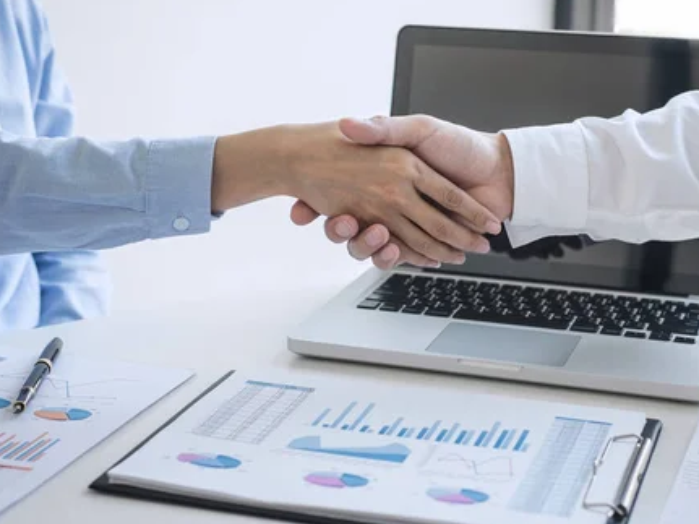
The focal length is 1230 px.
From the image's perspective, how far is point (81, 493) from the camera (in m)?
0.92

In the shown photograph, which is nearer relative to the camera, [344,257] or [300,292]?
[300,292]

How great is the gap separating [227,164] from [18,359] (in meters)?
0.29

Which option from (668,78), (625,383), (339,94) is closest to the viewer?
(625,383)

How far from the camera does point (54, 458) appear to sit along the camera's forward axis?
0.96 m

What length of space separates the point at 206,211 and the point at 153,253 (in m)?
1.02

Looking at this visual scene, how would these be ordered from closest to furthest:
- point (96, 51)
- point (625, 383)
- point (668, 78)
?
point (625, 383) < point (668, 78) < point (96, 51)

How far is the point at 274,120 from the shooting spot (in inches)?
97.7

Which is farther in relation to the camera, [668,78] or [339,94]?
[339,94]

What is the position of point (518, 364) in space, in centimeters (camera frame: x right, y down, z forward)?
(15, 9, 112)

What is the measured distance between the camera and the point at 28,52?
1.61m

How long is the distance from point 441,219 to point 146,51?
1.05m

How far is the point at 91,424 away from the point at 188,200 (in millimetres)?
322

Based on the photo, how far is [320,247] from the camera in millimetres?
2672

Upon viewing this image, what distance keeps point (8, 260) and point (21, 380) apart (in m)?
0.46

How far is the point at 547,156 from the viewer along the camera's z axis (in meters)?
1.24

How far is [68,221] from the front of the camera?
4.34ft

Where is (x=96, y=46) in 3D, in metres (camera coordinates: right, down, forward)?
(-0.43, -0.37, 2.11)

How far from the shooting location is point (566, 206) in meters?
1.23

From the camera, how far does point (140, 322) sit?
131 centimetres

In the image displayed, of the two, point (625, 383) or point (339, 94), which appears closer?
point (625, 383)

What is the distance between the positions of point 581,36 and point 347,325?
433 millimetres

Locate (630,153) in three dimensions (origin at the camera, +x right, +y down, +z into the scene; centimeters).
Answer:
(28, -11, 121)
